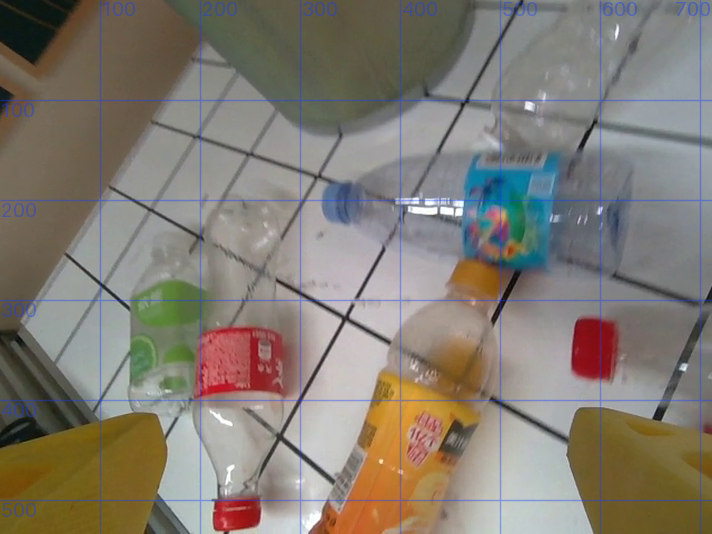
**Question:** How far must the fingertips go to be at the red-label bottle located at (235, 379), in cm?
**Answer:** 21.4cm.

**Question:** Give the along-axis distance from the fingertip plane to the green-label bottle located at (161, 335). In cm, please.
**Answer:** 21.3cm.

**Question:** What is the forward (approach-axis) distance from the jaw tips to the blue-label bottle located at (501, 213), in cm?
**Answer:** 16.0cm.

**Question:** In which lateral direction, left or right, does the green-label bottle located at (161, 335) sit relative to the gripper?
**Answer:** Left.

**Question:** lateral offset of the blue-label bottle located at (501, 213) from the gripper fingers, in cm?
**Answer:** Right: 7.7cm.

